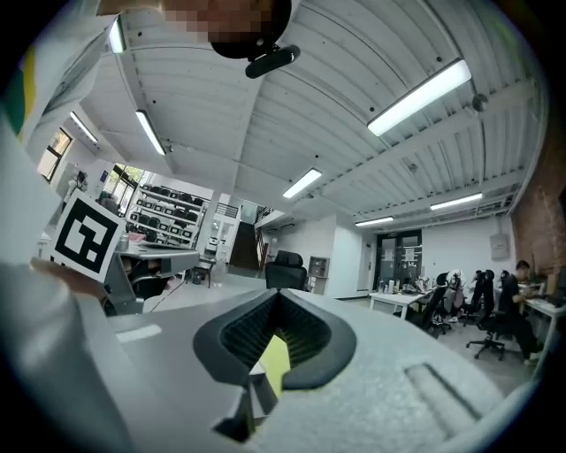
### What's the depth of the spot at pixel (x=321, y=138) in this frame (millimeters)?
1702 millimeters

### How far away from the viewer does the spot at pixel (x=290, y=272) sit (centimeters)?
139.0 centimeters

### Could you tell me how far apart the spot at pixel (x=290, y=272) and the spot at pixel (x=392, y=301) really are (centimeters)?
140.1 centimeters

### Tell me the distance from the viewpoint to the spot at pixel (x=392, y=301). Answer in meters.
1.275 meters

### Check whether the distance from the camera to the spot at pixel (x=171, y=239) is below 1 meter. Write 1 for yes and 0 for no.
0

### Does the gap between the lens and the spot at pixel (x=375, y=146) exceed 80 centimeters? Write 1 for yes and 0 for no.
1

